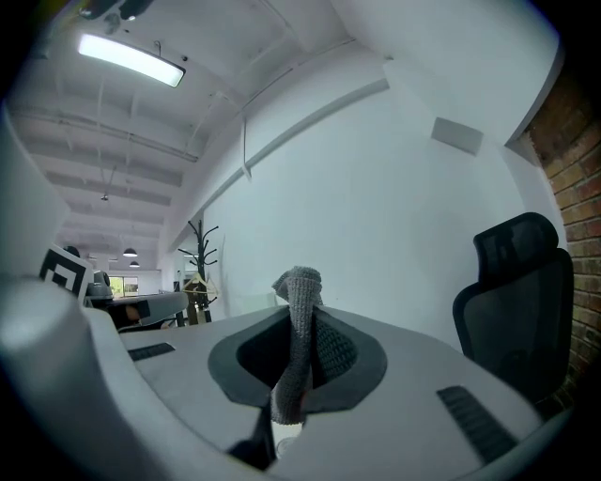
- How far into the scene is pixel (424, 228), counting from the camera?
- It's about 49 centimeters away.
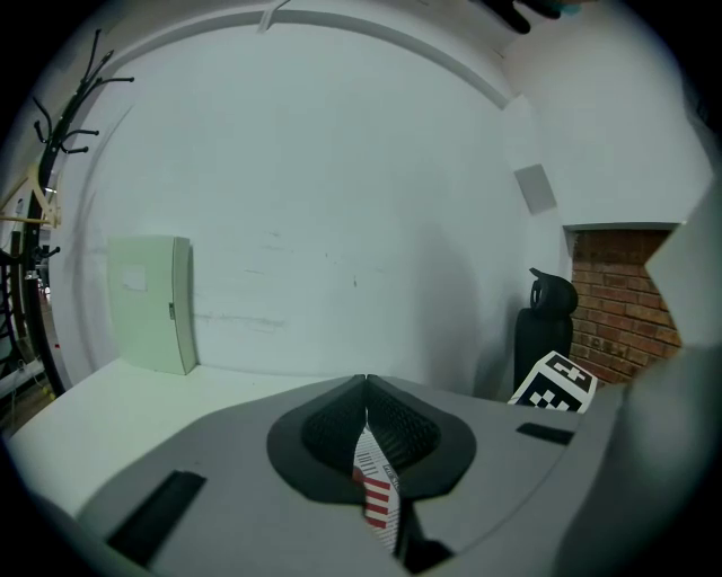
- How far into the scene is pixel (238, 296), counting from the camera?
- It's about 34 centimeters away.
